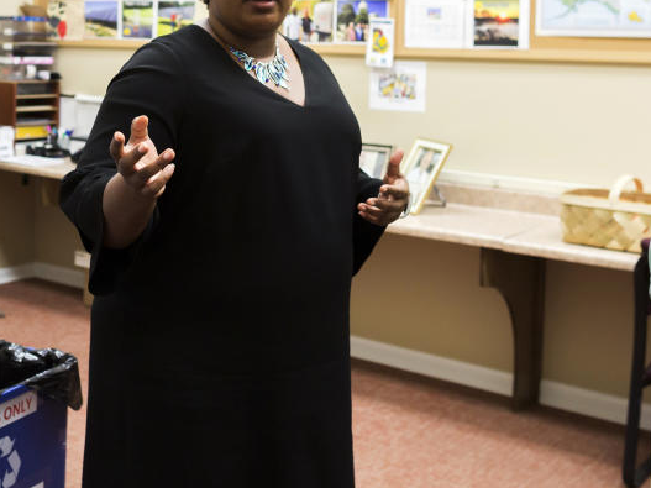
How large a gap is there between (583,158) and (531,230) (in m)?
0.38

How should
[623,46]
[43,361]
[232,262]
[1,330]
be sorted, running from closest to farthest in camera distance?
1. [232,262]
2. [43,361]
3. [623,46]
4. [1,330]

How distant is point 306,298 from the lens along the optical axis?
5.22ft

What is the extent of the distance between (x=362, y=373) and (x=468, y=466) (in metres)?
0.95

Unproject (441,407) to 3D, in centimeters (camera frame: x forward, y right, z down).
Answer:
(373, 45, 64)

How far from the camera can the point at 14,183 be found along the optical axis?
5.25 meters

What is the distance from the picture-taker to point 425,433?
137 inches

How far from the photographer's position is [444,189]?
3872mm

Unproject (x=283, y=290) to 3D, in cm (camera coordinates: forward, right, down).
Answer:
(156, -7, 8)

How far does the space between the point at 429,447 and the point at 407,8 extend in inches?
69.4

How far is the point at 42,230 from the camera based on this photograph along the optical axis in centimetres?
535

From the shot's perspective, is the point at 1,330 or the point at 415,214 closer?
the point at 415,214

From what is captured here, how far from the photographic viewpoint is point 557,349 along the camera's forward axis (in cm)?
375

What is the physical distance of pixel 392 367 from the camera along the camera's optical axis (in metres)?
4.16

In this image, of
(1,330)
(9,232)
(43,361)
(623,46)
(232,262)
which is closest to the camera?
(232,262)

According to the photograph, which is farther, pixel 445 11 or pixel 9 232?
pixel 9 232

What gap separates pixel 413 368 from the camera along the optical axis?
410 centimetres

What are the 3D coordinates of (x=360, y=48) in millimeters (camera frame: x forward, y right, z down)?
(4022, 149, -844)

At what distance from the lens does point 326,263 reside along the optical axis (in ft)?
5.31

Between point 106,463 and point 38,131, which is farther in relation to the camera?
point 38,131

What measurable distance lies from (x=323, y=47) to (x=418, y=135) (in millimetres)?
600

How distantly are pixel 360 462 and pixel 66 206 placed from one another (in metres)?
1.94

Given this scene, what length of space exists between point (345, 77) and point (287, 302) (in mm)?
2687
